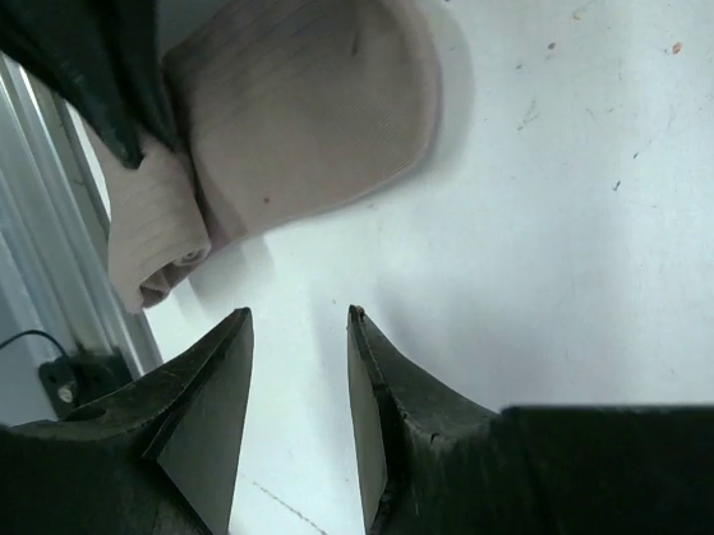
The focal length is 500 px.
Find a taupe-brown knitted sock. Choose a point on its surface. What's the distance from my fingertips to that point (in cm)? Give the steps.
Where the fingertips would meet: pixel (297, 321), depth ≈ 14.9 cm
Taupe-brown knitted sock: pixel (307, 83), depth ≈ 17.4 cm
Ahead = object depth − fingertip depth = 17.4 − 14.9 = 2.5 cm
Right of the fingertips ≈ 0.2 cm
Down from the fingertips ≈ -7.9 cm
Straight-line distance = √(ahead² + right² + down²) = √(2.5² + 0.2² + (-7.9)²) = 8.3 cm
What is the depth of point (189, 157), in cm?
20.7
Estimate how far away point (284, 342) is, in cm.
23.1
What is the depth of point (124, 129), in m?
0.17
